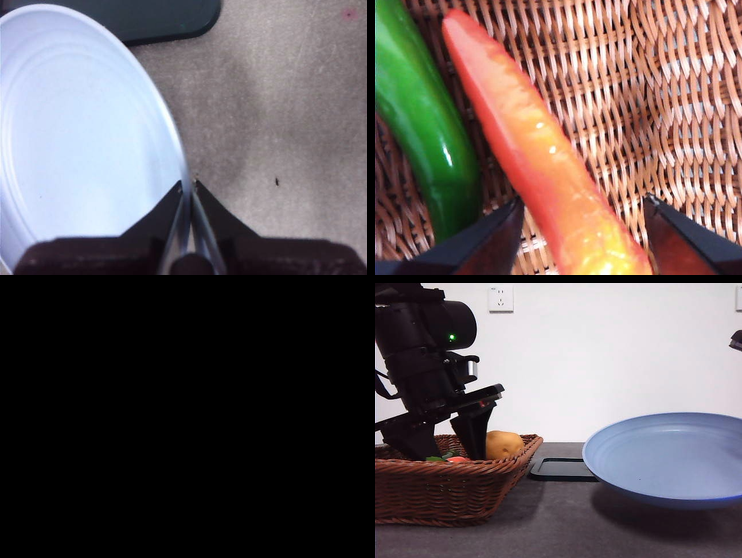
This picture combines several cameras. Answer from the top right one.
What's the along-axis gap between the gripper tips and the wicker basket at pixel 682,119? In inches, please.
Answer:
Approximately 1.5 inches.
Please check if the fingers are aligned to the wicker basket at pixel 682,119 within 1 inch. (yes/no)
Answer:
No.
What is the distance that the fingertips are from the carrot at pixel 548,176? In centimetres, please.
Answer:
Approximately 2.4 centimetres.
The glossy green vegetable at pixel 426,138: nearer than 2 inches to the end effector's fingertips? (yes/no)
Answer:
No.
